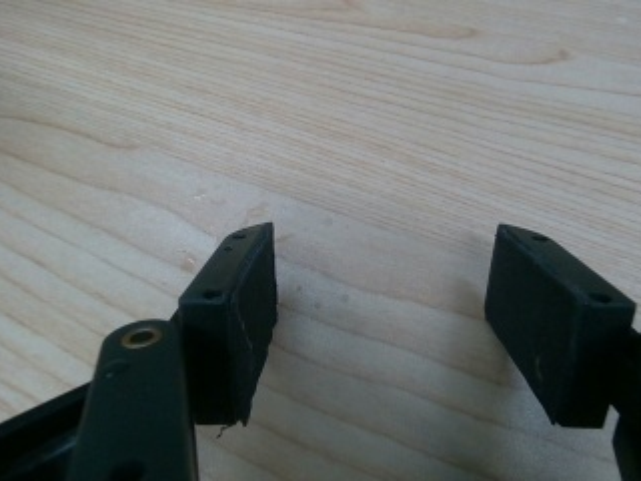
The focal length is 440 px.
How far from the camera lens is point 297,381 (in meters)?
0.102

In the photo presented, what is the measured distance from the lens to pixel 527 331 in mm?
78

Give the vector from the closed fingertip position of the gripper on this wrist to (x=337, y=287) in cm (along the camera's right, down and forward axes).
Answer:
(-0.9, 0.6, 0.1)

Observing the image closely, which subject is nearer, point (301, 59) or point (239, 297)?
point (239, 297)

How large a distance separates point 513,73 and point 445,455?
0.416ft

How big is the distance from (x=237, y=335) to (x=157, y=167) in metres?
0.084

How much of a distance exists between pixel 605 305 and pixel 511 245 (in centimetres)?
2.4

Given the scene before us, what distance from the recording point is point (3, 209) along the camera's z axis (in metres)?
0.130

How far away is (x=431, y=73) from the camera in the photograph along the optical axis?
0.495 feet

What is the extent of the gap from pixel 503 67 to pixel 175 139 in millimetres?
116

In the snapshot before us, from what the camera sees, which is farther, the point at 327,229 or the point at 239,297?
the point at 327,229

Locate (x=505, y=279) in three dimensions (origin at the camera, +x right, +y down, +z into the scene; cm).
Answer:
(3.7, 0.8, 8.6)

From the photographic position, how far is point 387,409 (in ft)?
0.321

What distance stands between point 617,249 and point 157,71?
159 millimetres

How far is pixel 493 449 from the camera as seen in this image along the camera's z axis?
0.093 metres

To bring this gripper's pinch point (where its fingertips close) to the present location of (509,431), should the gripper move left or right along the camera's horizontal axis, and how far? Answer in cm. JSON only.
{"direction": "right", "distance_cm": 2.8}

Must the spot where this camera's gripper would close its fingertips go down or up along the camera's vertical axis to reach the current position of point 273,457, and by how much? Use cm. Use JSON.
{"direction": "down", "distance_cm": 4.1}

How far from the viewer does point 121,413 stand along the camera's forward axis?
5.2 centimetres

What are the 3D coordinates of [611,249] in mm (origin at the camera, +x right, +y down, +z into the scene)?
(80, 2, 115)

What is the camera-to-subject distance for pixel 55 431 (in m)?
0.064

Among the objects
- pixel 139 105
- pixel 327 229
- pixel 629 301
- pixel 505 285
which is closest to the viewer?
pixel 629 301

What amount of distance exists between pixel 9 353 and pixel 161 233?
46 mm

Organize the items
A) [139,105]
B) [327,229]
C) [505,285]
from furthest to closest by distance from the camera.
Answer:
[139,105] > [327,229] > [505,285]

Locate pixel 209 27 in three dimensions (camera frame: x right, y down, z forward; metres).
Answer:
(-0.043, -0.082, 0.169)

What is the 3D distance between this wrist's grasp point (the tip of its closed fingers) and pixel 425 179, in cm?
3.5

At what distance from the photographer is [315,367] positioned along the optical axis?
0.339ft
